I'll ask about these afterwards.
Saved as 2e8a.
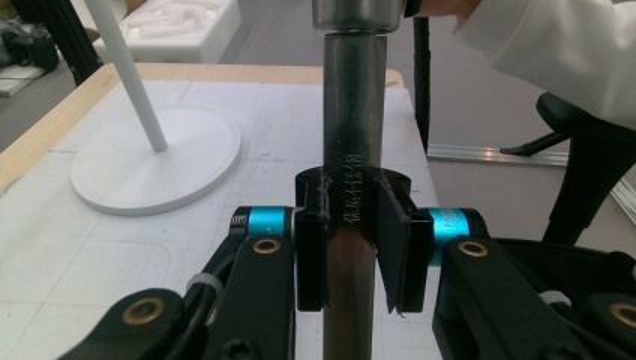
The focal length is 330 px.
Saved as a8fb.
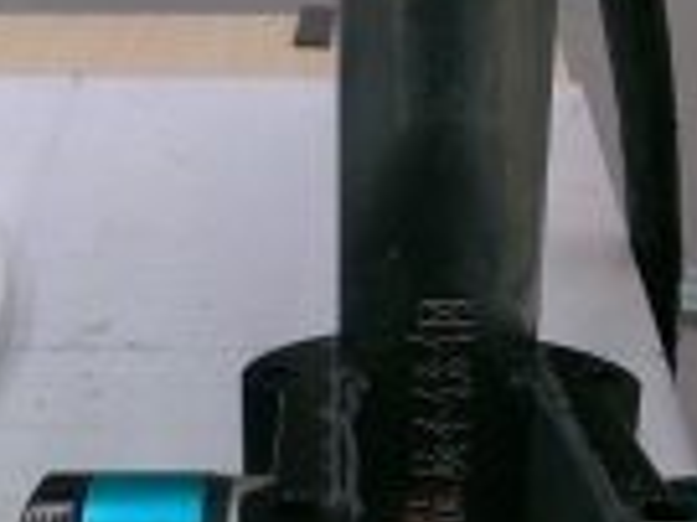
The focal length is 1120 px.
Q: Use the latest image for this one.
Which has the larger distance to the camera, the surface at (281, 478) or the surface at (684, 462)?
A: surface at (684, 462)
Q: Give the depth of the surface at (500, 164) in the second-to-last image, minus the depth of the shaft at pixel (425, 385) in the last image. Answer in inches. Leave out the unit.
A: 48.2
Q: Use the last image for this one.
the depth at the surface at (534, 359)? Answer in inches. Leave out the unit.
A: 3.8
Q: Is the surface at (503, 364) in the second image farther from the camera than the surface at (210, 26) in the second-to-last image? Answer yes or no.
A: No
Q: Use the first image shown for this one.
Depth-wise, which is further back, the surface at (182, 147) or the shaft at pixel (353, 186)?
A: surface at (182, 147)
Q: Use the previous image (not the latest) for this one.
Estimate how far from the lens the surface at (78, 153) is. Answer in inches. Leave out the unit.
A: 16.4
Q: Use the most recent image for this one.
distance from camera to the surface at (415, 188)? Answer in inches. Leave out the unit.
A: 3.6
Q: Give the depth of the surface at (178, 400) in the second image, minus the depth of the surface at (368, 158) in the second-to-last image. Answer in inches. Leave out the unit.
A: 11.8
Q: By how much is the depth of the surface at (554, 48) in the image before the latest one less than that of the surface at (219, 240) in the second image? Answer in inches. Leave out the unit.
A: 5.8
